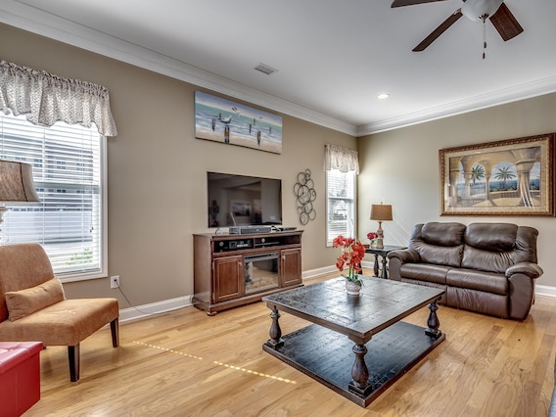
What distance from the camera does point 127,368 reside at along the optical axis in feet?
7.22

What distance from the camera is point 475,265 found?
3.59 metres

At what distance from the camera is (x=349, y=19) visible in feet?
8.58

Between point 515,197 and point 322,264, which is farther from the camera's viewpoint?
point 322,264

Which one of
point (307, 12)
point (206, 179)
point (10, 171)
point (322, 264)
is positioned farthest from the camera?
point (322, 264)

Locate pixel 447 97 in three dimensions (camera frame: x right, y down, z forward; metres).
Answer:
(2.56, -1.67, 4.35)

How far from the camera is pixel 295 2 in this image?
2.42 meters

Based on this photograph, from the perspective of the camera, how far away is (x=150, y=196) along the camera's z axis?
129 inches

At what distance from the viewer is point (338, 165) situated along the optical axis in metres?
5.46

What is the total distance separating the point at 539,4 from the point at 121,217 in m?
4.22

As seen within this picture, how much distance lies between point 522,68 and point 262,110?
3.29 meters

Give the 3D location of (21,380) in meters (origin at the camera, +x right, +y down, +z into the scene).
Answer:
(-1.36, 0.91, 1.62)

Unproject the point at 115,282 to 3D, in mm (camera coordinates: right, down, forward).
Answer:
(-1638, 750, 3060)

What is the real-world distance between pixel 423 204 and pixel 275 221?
8.65 ft

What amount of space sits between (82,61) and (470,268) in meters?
4.85

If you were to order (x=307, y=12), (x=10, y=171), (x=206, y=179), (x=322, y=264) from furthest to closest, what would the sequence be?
(x=322, y=264) > (x=206, y=179) > (x=307, y=12) > (x=10, y=171)

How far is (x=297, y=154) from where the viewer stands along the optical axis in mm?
4855

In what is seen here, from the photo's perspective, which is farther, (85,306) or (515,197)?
(515,197)

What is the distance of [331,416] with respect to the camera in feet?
5.40

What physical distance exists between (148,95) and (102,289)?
209cm

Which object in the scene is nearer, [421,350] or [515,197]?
[421,350]

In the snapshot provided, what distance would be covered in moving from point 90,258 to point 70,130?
48.9 inches

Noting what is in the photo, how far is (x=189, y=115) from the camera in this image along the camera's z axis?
3.62 m
